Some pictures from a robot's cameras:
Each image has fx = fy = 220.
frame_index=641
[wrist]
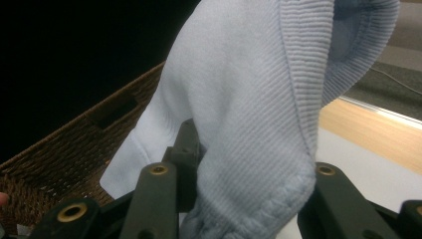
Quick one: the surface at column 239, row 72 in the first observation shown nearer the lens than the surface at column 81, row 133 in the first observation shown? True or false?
True
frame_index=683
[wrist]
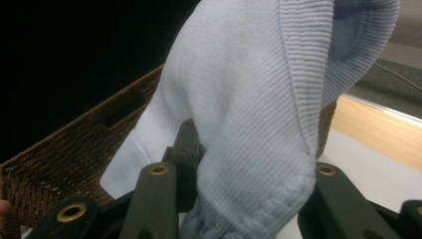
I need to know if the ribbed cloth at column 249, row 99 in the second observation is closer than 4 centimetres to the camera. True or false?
False
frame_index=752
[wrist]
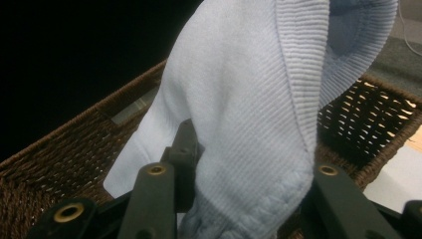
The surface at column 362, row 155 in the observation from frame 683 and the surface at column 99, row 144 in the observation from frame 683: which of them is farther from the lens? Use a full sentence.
Ranking the surface at column 362, row 155 in the observation from frame 683 and the surface at column 99, row 144 in the observation from frame 683 by depth, the farther comes out as the surface at column 99, row 144 in the observation from frame 683.
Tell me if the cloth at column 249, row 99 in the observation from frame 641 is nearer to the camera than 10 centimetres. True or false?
True
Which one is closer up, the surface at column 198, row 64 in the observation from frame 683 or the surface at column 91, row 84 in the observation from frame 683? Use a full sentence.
The surface at column 198, row 64 in the observation from frame 683 and the surface at column 91, row 84 in the observation from frame 683 differ in depth, and the closer of them is the surface at column 198, row 64 in the observation from frame 683.
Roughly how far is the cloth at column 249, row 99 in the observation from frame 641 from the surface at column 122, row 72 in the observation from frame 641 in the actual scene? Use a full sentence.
The 3D distance between the cloth at column 249, row 99 in the observation from frame 641 and the surface at column 122, row 72 in the observation from frame 641 comes to 38.4 centimetres.
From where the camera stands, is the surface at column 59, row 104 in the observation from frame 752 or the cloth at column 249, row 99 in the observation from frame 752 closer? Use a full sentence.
Of the surface at column 59, row 104 in the observation from frame 752 and the cloth at column 249, row 99 in the observation from frame 752, the camera is closer to the cloth at column 249, row 99 in the observation from frame 752.
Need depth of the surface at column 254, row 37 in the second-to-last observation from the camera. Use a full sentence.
The camera sees the surface at column 254, row 37 in the second-to-last observation at a depth of 7.2 centimetres.
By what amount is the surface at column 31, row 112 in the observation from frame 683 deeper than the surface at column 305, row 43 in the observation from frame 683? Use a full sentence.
Along the optical axis, the surface at column 31, row 112 in the observation from frame 683 is offset behind the surface at column 305, row 43 in the observation from frame 683 by 25.3 centimetres.
